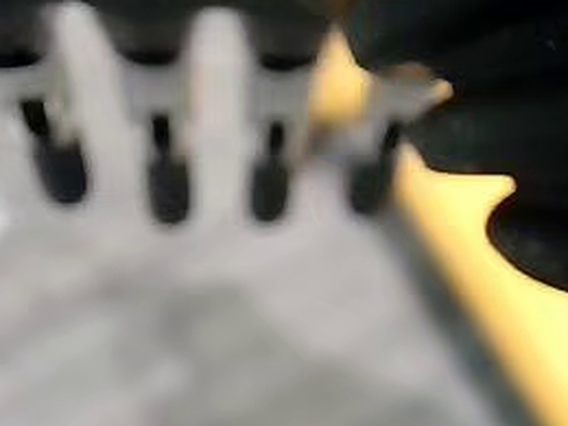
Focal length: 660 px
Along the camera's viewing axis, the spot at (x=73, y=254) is 0.650 meters out.
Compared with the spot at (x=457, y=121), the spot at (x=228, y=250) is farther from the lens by 0.595 meters.
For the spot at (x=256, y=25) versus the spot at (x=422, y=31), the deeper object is the spot at (x=256, y=25).
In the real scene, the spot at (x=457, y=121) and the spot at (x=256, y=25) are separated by 0.037 meters, point to point.
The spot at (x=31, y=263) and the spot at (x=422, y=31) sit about 0.616 meters from each other.
